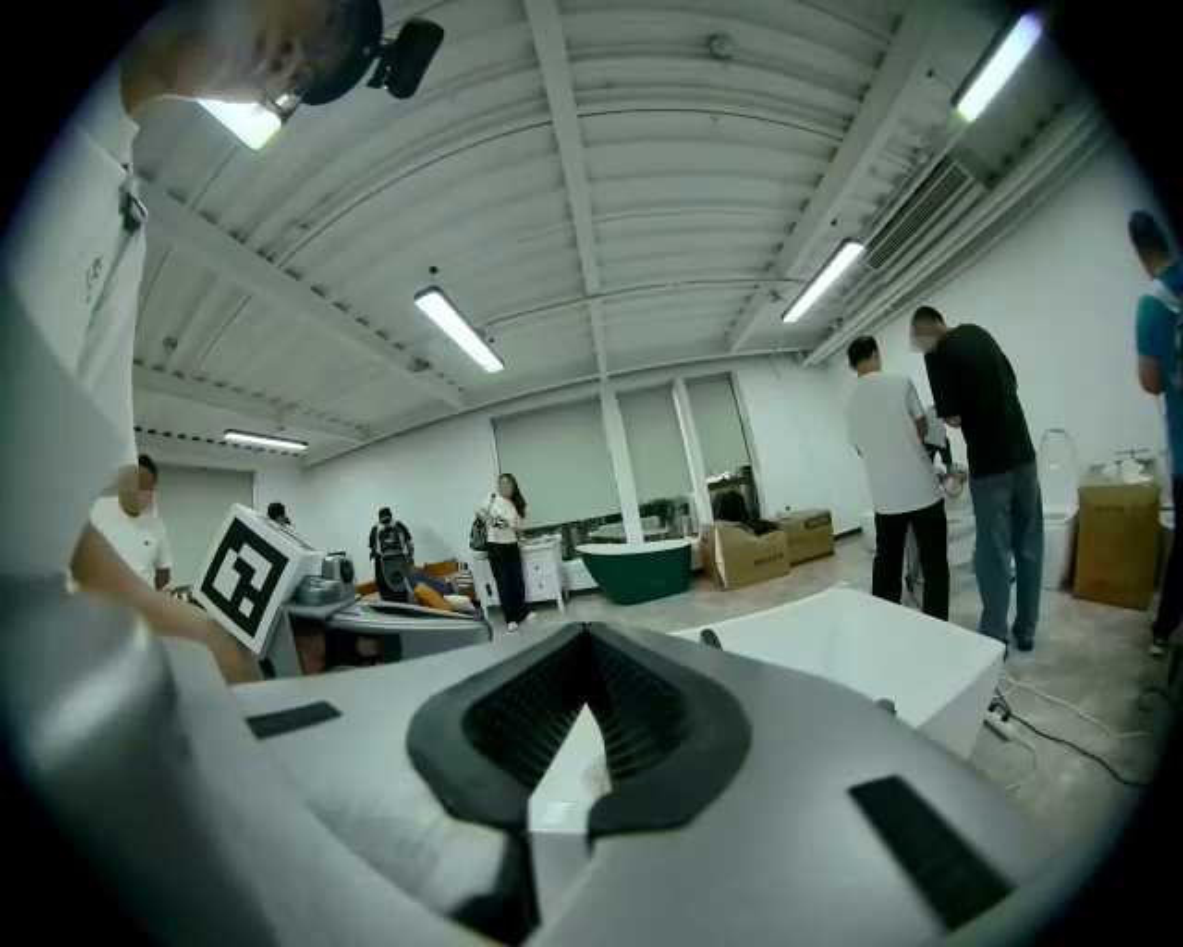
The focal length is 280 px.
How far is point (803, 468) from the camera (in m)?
3.094
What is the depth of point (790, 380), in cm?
317.3
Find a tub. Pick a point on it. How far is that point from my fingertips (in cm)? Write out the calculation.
Where the fingertips would meet: at (573, 616), depth ≈ 10.7 cm
Tub: at (638, 574), depth ≈ 268.4 cm
Ahead = object depth - fingertip depth = 268.4 - 10.7 = 257.7 cm
Right of the fingertips ≈ 48.2 cm
Down from the fingertips ≈ 83.5 cm
Straight-line distance = sqrt(ahead^2 + right^2 + down^2) = sqrt(257.7^2 + 48.2^2 + 83.5^2) = 275.1 cm
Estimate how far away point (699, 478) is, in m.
3.312
